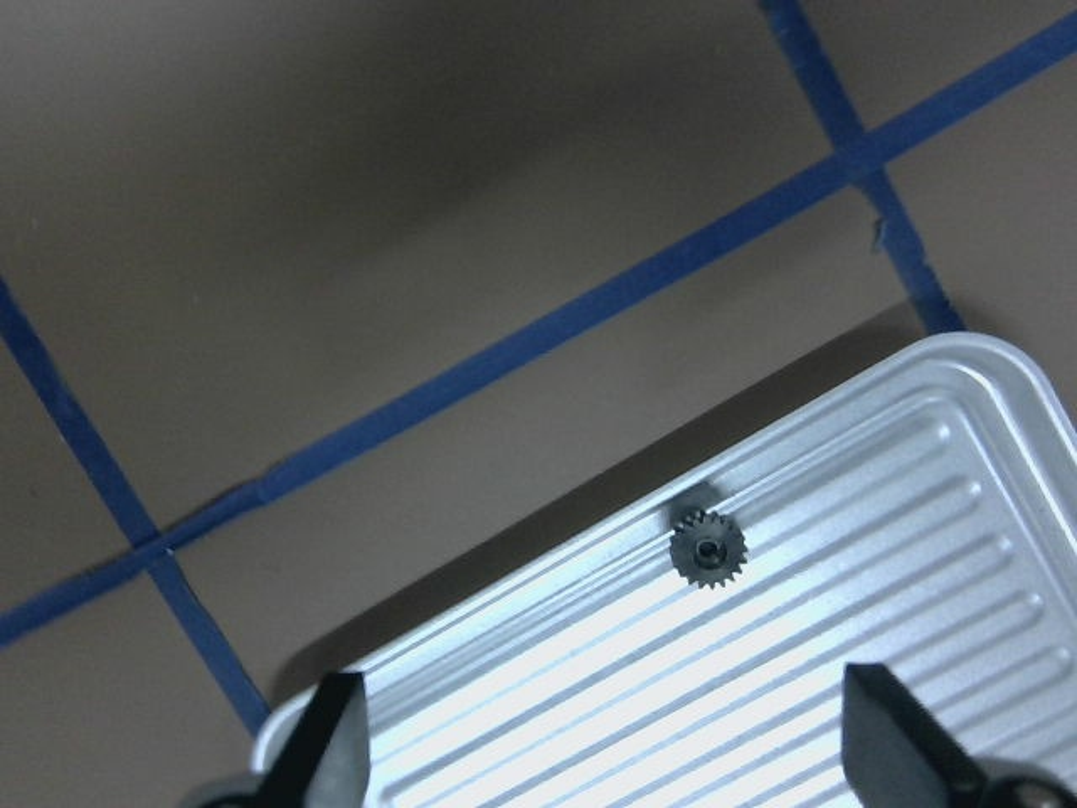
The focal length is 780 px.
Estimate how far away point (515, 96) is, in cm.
22.1
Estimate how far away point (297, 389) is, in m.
0.23
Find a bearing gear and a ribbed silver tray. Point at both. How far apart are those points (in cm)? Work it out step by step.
Bearing gear: pixel (709, 551), depth ≈ 21.9 cm
Ribbed silver tray: pixel (902, 509), depth ≈ 22.6 cm
Offset in the image plane ≈ 5.9 cm
Depth offset = 22.6 - 21.9 = 0.7 cm
Total distance = √(offset in the image plane² + depth offset²) = √(5.9² + 0.7²) = 5.9 cm
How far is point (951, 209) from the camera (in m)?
0.22
